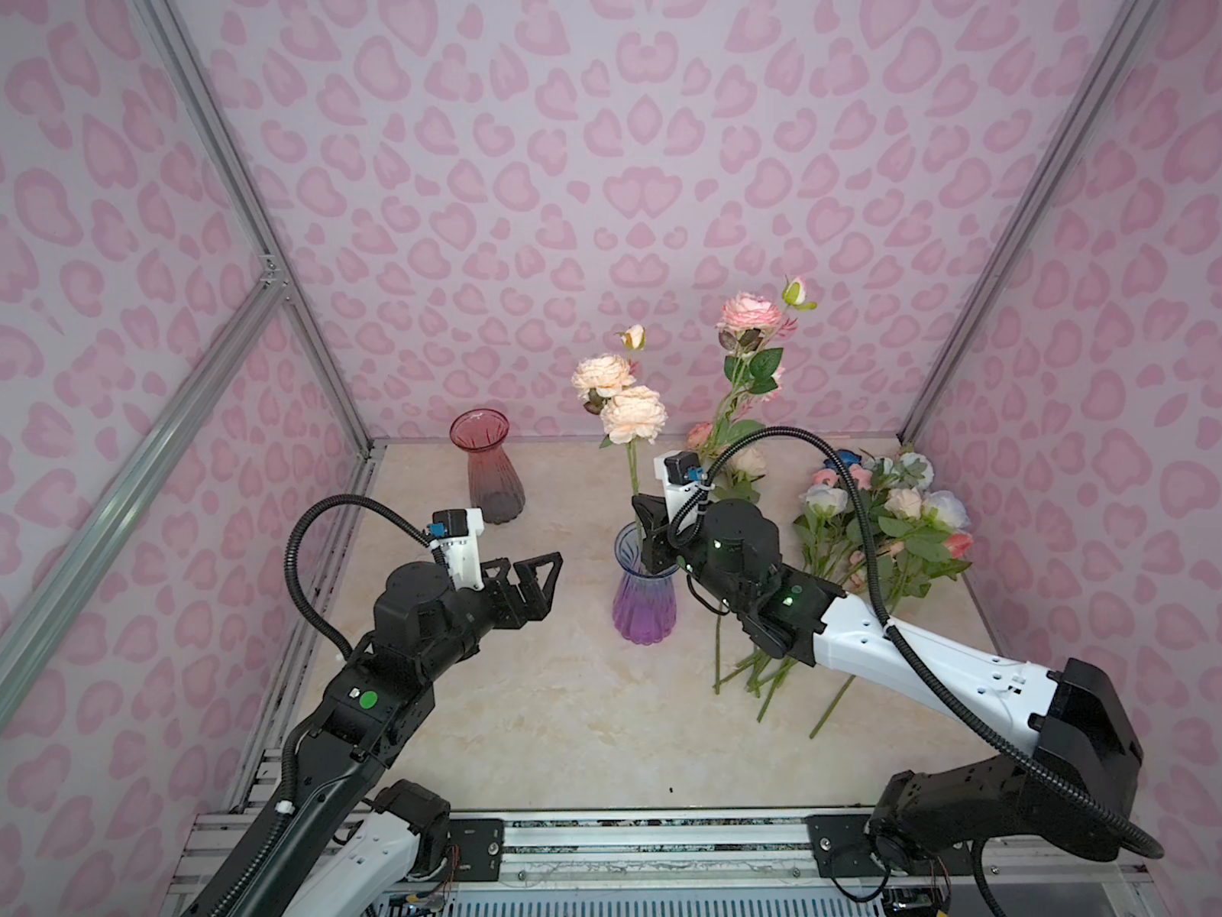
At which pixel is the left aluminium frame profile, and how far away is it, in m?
(263, 296), 0.893 m
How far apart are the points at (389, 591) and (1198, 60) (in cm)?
105.8
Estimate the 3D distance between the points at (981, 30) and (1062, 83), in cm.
14.8
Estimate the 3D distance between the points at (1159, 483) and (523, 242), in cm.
95.6
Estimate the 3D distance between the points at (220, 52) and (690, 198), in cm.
66.3
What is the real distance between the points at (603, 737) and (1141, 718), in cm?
71.0
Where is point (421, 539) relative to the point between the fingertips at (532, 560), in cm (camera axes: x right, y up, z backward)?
-10.4, 3.7, 11.1
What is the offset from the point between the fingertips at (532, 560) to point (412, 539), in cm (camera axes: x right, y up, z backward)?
-11.1, 3.7, 11.7
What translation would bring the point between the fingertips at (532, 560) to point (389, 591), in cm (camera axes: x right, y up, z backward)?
-10.3, -0.2, 20.0
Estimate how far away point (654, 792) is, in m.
0.80
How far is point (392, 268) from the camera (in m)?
0.97
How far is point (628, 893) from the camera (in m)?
0.72
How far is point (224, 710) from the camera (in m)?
0.84
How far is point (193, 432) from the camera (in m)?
0.73
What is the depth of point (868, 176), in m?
0.87
